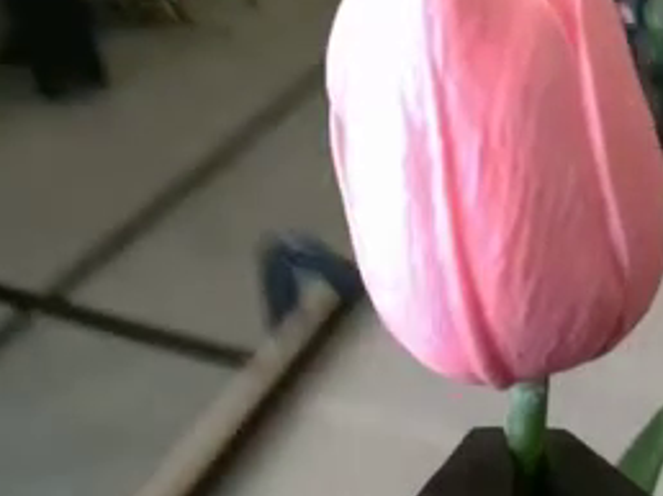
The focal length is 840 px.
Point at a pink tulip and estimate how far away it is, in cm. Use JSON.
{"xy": [489, 119], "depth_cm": 8.1}
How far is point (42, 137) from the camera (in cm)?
287.3
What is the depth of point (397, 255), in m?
0.09
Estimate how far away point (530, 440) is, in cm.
9.6
